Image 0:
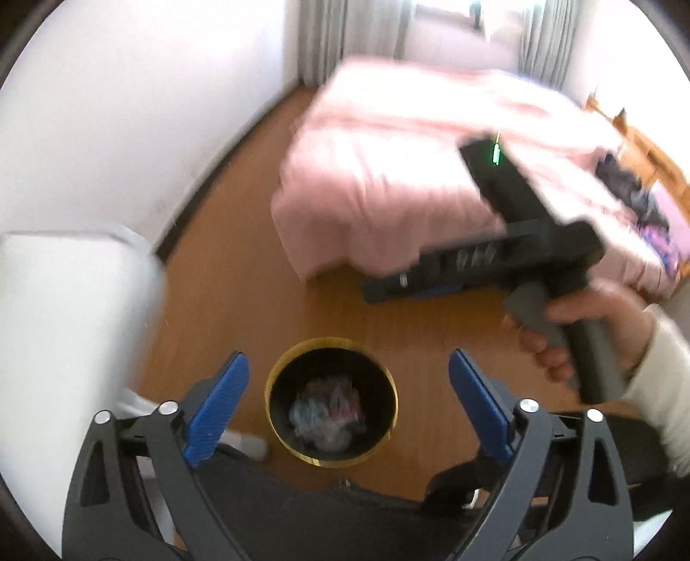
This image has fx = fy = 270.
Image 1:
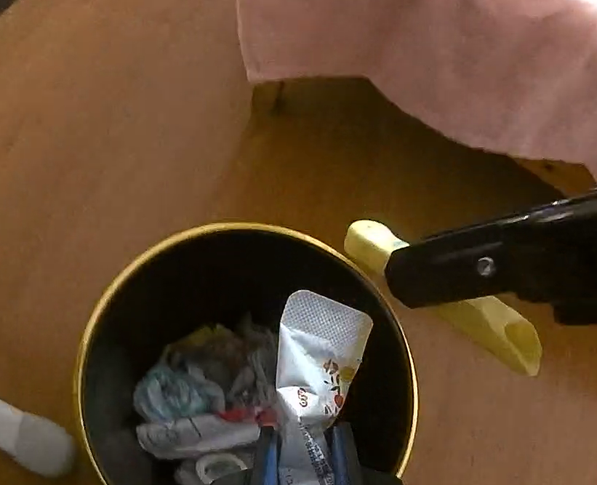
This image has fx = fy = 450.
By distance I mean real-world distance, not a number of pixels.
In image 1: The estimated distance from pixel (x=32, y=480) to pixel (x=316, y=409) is five hundred thirty-four millimetres.
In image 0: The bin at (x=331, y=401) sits six hundred nineteen millimetres from the camera.
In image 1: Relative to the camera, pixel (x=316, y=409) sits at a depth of one hundred thirteen millimetres.
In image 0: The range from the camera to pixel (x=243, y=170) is one thousand two hundred twenty-six millimetres.
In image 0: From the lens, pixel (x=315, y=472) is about five hundred sixty-five millimetres away.
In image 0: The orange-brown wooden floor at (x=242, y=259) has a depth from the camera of nine hundred fourteen millimetres.
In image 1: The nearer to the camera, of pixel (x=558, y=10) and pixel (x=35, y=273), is pixel (x=558, y=10).
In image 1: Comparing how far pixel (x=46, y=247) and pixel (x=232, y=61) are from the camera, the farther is pixel (x=232, y=61).
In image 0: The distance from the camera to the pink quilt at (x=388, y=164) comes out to five hundred fifty-nine millimetres.
